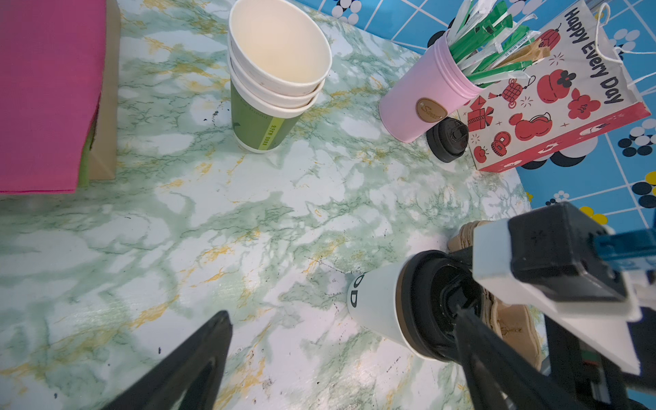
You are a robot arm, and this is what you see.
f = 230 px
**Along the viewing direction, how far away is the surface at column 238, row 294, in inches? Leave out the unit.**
9.7

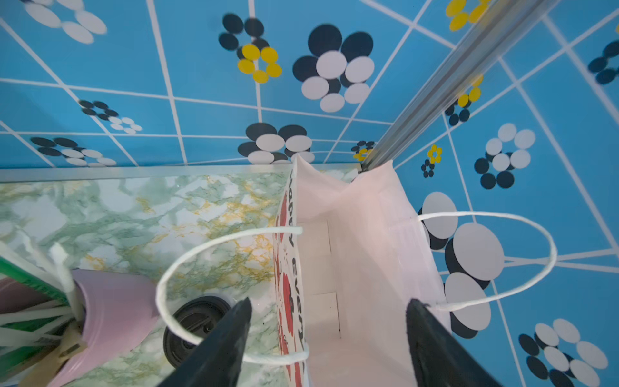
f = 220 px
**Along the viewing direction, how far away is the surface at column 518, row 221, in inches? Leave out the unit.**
10.5

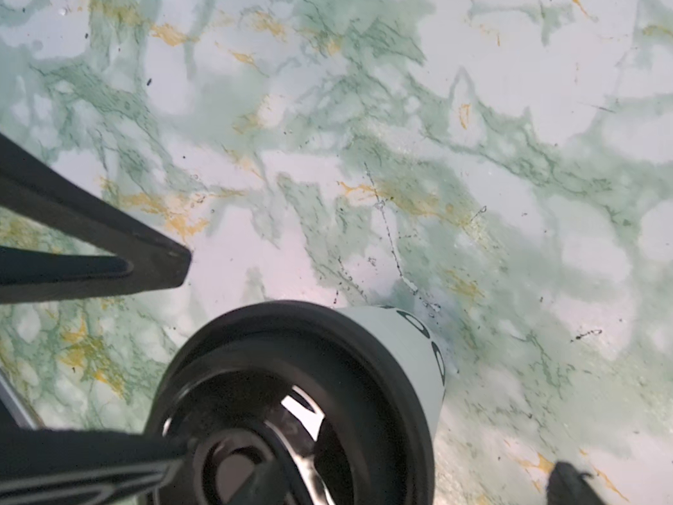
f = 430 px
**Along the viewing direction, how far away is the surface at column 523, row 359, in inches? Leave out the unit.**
7.9

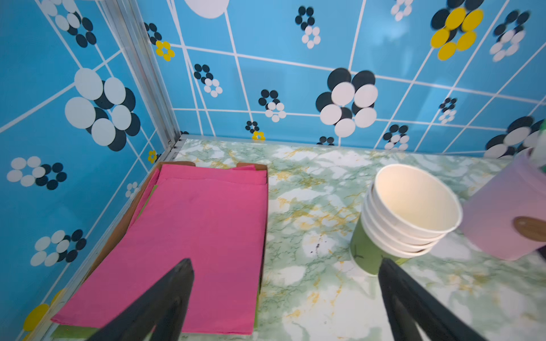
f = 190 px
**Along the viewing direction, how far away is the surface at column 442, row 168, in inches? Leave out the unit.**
19.4

